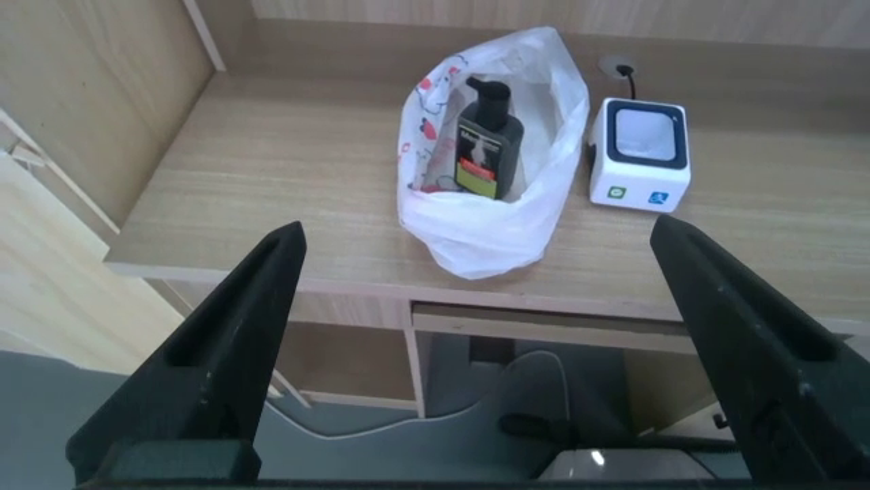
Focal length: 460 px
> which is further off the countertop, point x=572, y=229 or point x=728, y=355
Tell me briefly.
Point x=728, y=355 is higher.
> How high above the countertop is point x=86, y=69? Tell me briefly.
It's 11.5 cm up.
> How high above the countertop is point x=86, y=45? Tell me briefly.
It's 13.0 cm up.
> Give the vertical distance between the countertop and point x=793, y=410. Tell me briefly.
It's 32.0 cm up.
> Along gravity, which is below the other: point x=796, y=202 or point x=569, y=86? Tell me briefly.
Point x=796, y=202 is lower.
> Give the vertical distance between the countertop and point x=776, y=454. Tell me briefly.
It's 31.0 cm up.
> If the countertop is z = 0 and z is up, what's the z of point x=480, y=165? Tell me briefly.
It's 5.2 cm up.
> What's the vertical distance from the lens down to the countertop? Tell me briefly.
The camera is at 39.8 cm.
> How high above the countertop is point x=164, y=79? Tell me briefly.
It's 4.5 cm up.
